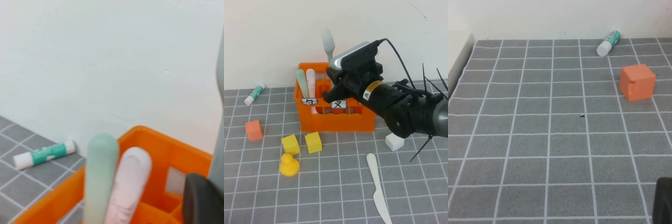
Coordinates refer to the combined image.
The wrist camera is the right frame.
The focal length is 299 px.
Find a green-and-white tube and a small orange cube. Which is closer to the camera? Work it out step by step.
Green-and-white tube: at (608, 43), depth ≈ 52.7 cm
Small orange cube: at (638, 82), depth ≈ 41.7 cm
Comparison: 41.7 < 52.7
Closer: small orange cube
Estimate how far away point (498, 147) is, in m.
0.368
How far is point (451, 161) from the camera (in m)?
0.352
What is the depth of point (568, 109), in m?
0.421
